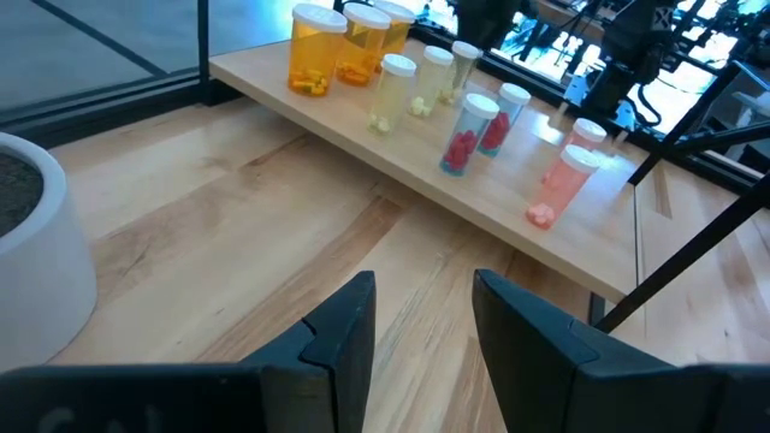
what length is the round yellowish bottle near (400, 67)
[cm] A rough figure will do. 6 cm.
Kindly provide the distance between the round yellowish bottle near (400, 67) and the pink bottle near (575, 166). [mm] 145 mm.
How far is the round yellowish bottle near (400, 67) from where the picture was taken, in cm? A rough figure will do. 29 cm.
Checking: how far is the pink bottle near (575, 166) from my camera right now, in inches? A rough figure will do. 10 in.
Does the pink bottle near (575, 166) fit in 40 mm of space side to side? Yes.
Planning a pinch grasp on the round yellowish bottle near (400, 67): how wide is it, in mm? 24 mm.
